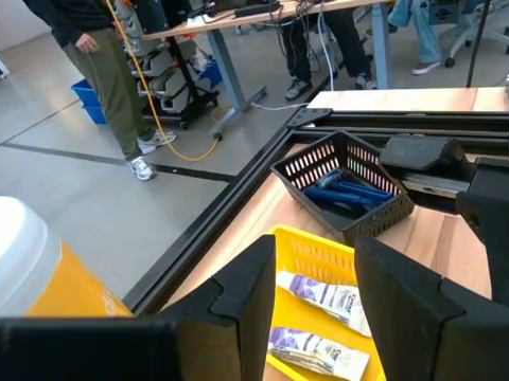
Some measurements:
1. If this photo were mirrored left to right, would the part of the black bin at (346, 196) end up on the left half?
yes
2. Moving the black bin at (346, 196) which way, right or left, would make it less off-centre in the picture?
left
